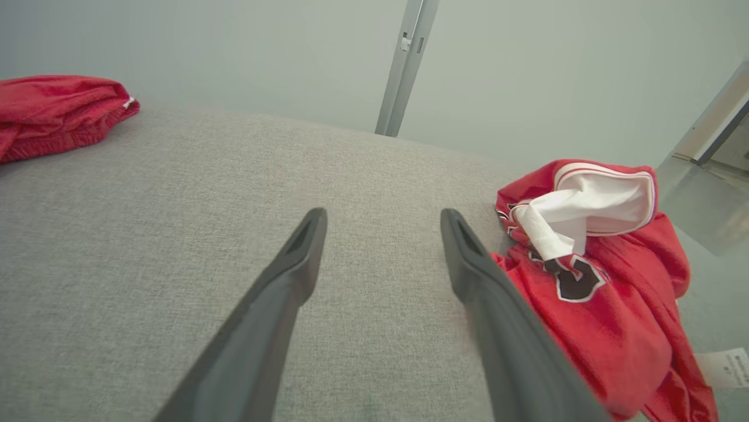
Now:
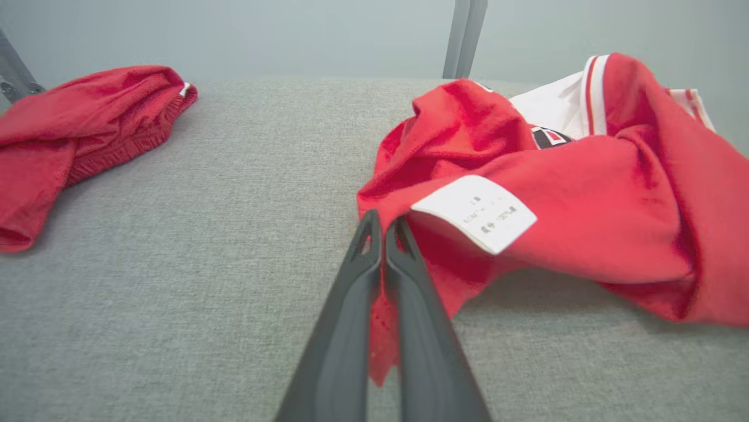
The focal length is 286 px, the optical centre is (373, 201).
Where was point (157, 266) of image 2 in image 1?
[71, 233]
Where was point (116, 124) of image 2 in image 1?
[61, 119]
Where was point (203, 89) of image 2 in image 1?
[145, 105]
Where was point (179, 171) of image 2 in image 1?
[108, 166]
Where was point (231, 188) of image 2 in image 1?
[151, 184]
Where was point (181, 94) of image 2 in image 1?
[125, 106]
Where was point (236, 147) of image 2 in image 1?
[164, 155]
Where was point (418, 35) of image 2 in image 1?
[355, 95]
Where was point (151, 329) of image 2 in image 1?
[56, 277]
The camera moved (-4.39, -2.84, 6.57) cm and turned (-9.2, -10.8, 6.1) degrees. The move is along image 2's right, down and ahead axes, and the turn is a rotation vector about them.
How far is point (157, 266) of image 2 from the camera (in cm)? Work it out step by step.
In image 1: (71, 233)
Lens distortion: too large to triangulate
Depth ≈ 15.9 cm
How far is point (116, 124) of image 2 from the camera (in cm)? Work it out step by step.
In image 1: (61, 119)
Lens distortion: too large to triangulate
Depth ≈ 19.6 cm
